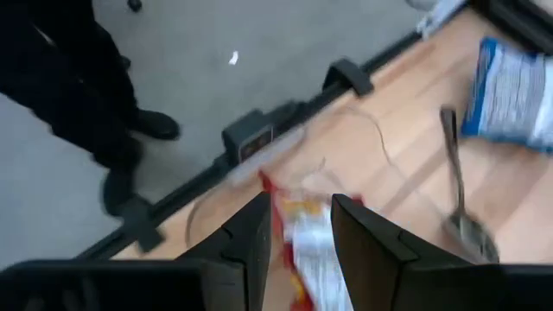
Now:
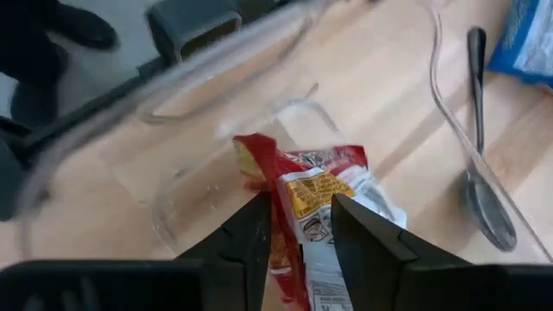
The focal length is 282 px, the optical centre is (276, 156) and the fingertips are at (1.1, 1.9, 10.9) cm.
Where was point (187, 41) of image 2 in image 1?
[244, 144]
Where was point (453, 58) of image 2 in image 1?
[430, 129]
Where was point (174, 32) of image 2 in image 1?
[237, 140]
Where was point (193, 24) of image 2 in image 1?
[248, 135]
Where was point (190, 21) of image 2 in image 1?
[246, 133]
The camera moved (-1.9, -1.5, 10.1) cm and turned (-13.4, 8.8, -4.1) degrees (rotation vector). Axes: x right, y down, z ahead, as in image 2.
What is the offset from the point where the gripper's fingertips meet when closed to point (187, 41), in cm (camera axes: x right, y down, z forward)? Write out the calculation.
Match in image 1: (244, 144)
Lens distortion: small
Without the rotation = (244, 144) rotated by (13.4, -8.8, 4.1) degrees = (200, 70)
Shift in y = 70 - 41 = 29 px
Pixels from centre = 70 - 156 = -86 px
Depth = (focal length * move down - pixels from centre * move ahead) / shift = (282 * (-1.5) - (-86) * 10.1) / 29 = (-423 - (-868.6)) / 29 = 445.6 / 29 = 15.4 cm
Right of the camera = (x - centre x) * depth / focal length = (187 - 276) * 15.4 / 282 = -4.9 cm
Down from the camera = (y - centre y) * depth / focal length = (41 - 156) * 15.4 / 282 = -6.3 cm
Offset = (right, down, depth) - fingertips = (-4.9, -6.3, 15.4) - (1.1, 1.9, 10.9) = (-6.0, -8.2, 4.5) cm
Would closing now pinch that exact spot? no
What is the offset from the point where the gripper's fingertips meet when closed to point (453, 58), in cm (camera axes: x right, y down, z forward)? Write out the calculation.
Match in image 1: (430, 129)
Lens distortion: small
Without the rotation = (430, 129) rotated by (13.4, -8.8, 4.1) degrees = (387, 74)
Shift in x = 387 - 453 = -66 px
Pixels from centre = 387 - 276 = 111 px
Depth = (focal length * move right - pixels from centre * move ahead) / shift = (282 * (-1.9) - 111 * 10.1) / (-66) = (-535.8 - 1121.1) / (-66) = -1656.9 / (-66) = 25.1 cm
Right of the camera: about 15.9 cm
Down from the camera: about -8.9 cm
Offset = (right, down, depth) - fingertips = (15.9, -8.9, 25.1) - (1.1, 1.9, 10.9) = (14.8, -10.8, 14.2) cm
Would closing now pinch that exact spot? no
